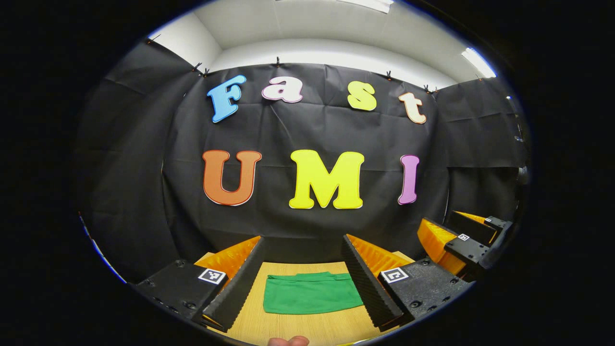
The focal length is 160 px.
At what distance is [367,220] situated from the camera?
668 mm

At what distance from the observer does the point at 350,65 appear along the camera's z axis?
79.0 centimetres

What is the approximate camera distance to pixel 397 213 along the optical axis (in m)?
0.68

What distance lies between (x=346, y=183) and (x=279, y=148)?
348mm

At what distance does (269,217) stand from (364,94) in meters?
0.91

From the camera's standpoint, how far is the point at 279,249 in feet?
2.06

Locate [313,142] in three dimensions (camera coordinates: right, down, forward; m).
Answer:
(0.035, -0.171, 0.692)

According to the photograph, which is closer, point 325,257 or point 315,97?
point 325,257

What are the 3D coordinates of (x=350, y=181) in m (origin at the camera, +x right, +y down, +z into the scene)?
(0.203, 0.032, 0.672)

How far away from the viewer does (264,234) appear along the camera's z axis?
2.062 ft

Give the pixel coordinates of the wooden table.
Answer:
(308, 328)

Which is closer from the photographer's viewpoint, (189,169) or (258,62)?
(189,169)

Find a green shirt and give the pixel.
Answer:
(311, 292)

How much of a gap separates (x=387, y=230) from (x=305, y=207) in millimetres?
467

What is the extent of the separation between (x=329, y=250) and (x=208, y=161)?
0.76m

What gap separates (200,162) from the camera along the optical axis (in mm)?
630

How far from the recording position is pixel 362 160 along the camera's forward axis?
0.69 metres

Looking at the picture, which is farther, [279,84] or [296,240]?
[279,84]

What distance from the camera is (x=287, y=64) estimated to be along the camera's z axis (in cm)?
73.6
